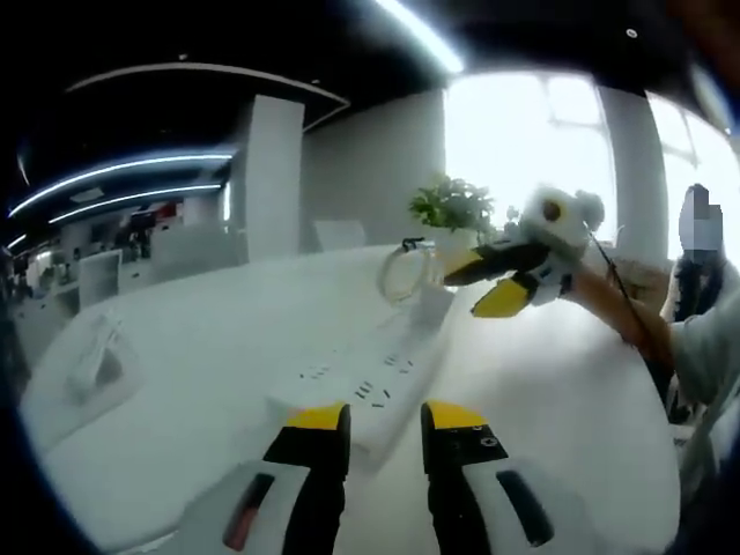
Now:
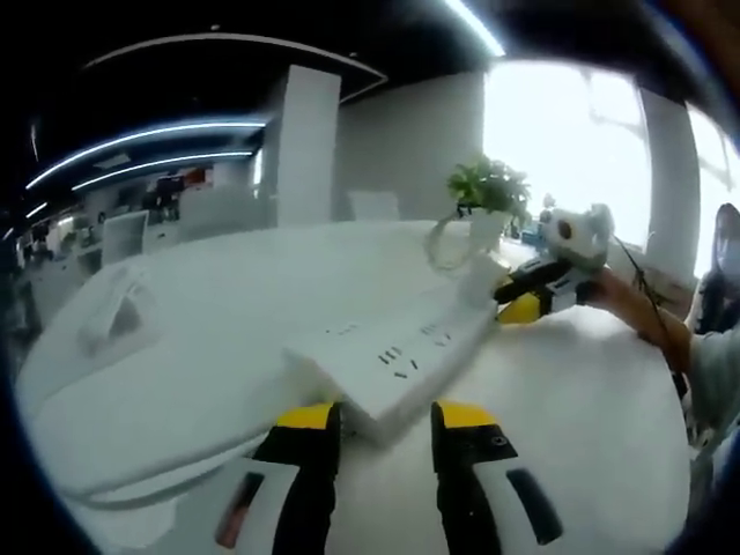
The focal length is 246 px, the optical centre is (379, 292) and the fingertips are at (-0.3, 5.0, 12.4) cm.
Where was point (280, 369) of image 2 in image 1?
[261, 413]
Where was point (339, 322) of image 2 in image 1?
[311, 364]
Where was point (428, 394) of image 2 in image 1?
[403, 421]
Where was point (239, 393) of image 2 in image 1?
[224, 439]
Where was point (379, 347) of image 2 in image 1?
[354, 383]
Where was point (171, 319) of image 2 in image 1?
[152, 366]
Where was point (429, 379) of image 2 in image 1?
[403, 407]
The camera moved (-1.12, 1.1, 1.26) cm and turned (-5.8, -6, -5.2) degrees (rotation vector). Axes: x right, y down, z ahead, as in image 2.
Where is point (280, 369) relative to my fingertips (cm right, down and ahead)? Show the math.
Same point in image 1: (261, 413)
Lens distortion: too large to triangulate
Estimated depth ≈ 16.7 cm
Right of the camera ≈ -7.4 cm
Down from the camera ≈ 5.8 cm
From the fingertips = (right, down, depth) - fingertips = (-7.4, 5.8, 16.7) - (-0.3, 5.0, 12.4) = (-7.1, 0.8, 4.3) cm
Between the fingers? no
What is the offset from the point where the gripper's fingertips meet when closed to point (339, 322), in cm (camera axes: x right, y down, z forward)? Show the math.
Same point in image 1: (311, 364)
Lens distortion: small
Corrected for the turn = (311, 364) rotated by (5.8, 6, 5.2) degrees = (334, 331)
Shift in y = 331 - 322 = 9 px, too small to triangulate
Estimated depth ≈ 24.2 cm
Right of the camera = (x - centre x) · depth / focal length = (339 - 379) · 24.2 / 246 = -3.9 cm
Down from the camera = (y - centre y) · depth / focal length = (322 - 292) · 24.2 / 246 = 3.0 cm
From the fingertips = (right, down, depth) - fingertips = (-3.9, 3.0, 24.2) - (-0.3, 5.0, 12.4) = (-3.6, -2.0, 11.8) cm
Between the fingers? no
